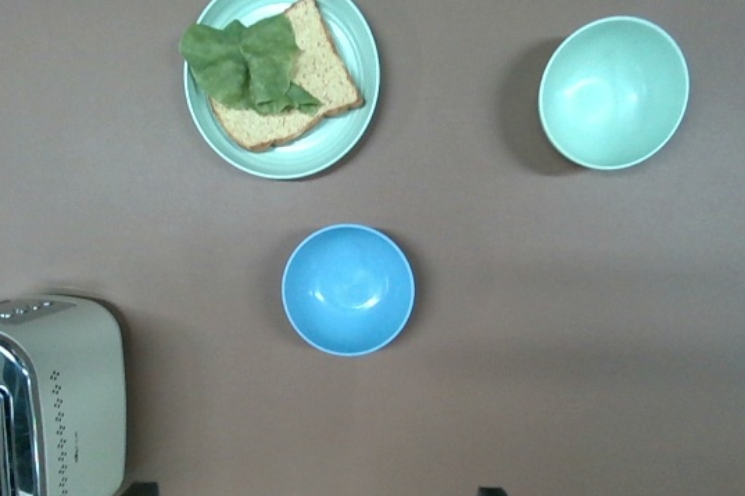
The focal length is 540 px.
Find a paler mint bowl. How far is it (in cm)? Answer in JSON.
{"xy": [612, 92], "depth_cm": 53.5}
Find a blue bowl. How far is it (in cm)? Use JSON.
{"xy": [348, 288], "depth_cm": 59.1}
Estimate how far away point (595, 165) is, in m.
0.511
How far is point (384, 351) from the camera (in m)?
0.613
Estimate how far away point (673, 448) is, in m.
0.606
